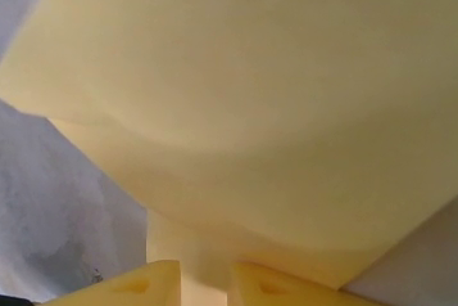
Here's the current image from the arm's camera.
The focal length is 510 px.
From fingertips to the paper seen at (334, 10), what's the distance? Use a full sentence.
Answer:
The gap from the gripper tips to the paper seen at (334, 10) is around 5.7 cm.
